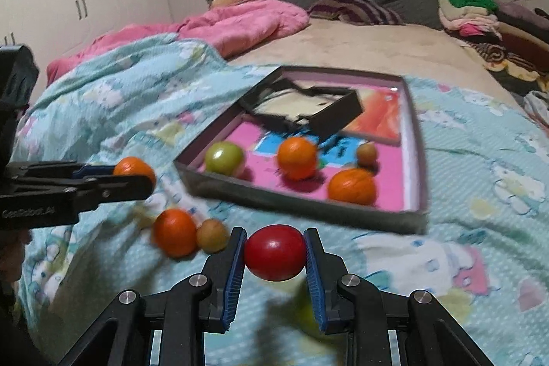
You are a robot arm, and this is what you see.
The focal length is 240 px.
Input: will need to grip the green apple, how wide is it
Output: Around 1.5 in across.
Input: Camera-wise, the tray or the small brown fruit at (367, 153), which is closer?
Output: That would be the tray.
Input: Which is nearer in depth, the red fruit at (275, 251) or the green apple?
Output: The red fruit is closer to the camera.
